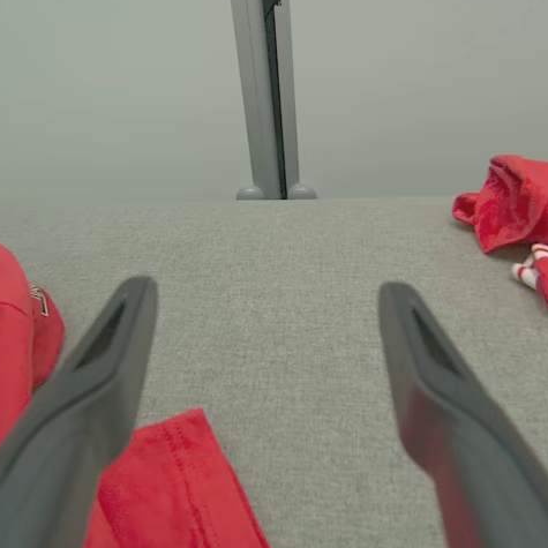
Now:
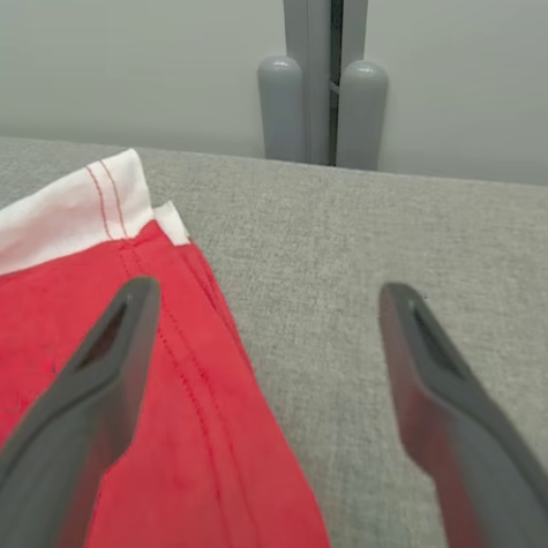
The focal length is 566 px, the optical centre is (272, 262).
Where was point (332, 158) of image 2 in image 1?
hidden
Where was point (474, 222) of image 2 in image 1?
[343, 200]
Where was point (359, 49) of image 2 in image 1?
[297, 179]
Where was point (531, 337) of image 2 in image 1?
[361, 220]
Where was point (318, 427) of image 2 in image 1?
[279, 244]
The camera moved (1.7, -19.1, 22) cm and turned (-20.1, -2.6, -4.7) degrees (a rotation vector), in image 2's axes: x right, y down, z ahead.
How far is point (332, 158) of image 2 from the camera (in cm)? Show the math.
Match in image 1: hidden, so can't triangulate
Estimated depth: about 54.0 cm
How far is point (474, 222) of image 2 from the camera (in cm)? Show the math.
Match in image 1: (343, 200)
Lens distortion: small
Without the rotation = (343, 200) rotated by (20.1, 2.6, 4.7) degrees = (393, -11)
Shift in y = -11 - 222 = -233 px
Pixels from centre = -11 - 262 = -273 px
Depth = (focal length * move down - pixels from centre * move ahead) / shift = (566 * (-19.1) - (-273) * 22) / (-233) = (-10810.6 - (-6006)) / (-233) = -4804.6 / (-233) = 20.6 cm
